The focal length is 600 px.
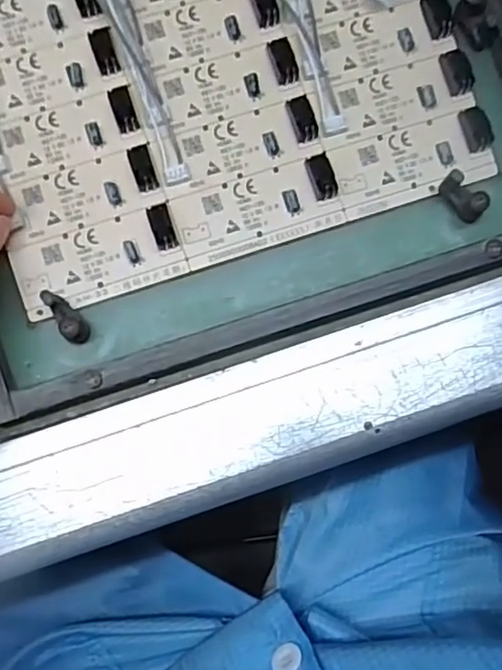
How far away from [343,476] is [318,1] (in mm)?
294

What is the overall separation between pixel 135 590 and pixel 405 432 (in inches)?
13.73

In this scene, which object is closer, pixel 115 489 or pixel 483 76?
pixel 115 489

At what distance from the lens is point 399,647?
303 mm

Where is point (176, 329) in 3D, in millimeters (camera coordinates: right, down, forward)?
(-29, -1, 236)

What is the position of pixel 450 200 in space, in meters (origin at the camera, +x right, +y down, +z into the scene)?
(0.079, -0.052, 0.239)

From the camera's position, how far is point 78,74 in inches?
9.83

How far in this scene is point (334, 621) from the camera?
36.2cm

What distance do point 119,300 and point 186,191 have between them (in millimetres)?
50

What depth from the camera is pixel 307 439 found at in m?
0.220

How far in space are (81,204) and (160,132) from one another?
0.041m

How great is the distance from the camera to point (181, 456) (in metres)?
0.219

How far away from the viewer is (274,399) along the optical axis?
8.85 inches

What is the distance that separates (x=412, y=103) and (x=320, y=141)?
4.1cm

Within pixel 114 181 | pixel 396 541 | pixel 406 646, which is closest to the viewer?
pixel 114 181

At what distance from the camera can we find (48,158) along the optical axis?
24.7 centimetres

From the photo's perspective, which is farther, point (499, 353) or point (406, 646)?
point (406, 646)

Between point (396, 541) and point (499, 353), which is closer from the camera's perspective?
point (499, 353)

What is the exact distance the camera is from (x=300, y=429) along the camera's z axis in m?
0.221

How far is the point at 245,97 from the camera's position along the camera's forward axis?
250mm

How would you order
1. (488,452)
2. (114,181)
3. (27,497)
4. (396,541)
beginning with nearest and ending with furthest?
(27,497) → (114,181) → (396,541) → (488,452)

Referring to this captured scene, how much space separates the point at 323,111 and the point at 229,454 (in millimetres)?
139

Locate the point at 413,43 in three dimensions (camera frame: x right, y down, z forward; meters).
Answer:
(0.066, -0.115, 0.251)
